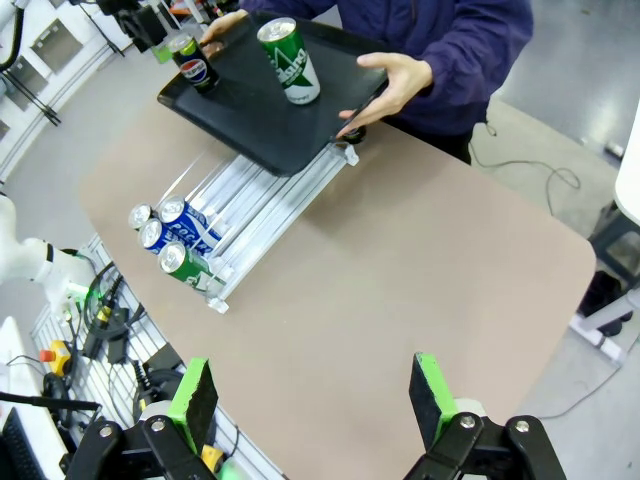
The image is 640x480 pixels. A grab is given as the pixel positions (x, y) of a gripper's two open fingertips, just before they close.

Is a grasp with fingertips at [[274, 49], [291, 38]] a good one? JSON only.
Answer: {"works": false, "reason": "too_narrow"}

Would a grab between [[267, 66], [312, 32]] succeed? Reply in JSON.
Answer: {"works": true}

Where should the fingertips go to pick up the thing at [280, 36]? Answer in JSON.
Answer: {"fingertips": [[259, 56], [309, 35]]}

